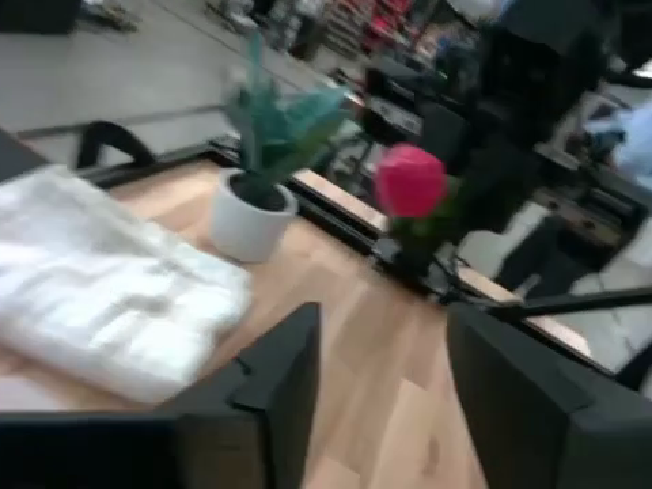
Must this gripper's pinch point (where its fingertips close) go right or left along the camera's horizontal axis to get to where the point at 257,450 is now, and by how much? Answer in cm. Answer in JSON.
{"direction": "left", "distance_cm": 2.5}

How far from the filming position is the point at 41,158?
1992 mm

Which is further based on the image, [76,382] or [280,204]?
[280,204]

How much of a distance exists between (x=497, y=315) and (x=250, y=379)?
64.7 cm

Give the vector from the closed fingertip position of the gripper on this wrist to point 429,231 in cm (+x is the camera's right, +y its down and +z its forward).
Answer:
(3.8, -2.7, 12.0)

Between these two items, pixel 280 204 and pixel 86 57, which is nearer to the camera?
pixel 280 204

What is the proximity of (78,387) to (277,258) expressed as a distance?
292 millimetres

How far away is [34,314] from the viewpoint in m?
0.331

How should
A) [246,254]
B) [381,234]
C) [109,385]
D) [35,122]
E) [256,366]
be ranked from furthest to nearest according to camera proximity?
[35,122] > [381,234] > [246,254] > [109,385] > [256,366]

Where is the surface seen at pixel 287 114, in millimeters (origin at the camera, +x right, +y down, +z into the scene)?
(-42, -142, 487)

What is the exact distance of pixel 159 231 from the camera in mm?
490

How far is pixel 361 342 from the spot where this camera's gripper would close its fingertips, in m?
0.419

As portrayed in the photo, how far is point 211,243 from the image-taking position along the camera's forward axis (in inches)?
21.33

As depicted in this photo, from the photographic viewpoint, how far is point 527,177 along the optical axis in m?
0.224

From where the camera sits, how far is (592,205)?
228mm

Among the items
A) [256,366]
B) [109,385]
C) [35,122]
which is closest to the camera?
[256,366]

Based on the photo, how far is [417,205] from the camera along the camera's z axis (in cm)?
20.2

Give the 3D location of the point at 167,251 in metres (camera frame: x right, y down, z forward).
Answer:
(-0.162, 0.008, 0.463)

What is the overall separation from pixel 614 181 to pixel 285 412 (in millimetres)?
228

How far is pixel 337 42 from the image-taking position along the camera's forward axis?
528.4 centimetres

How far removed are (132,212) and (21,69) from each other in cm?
281.7

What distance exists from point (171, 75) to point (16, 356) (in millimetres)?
3779

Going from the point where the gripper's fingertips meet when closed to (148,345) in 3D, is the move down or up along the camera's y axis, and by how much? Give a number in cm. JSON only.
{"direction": "down", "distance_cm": 5.8}

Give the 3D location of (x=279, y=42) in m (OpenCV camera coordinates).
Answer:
(-0.595, -2.589, 5.694)

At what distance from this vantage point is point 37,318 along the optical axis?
330 mm

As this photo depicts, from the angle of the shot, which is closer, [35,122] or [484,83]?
[484,83]

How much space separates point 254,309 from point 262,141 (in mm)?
181
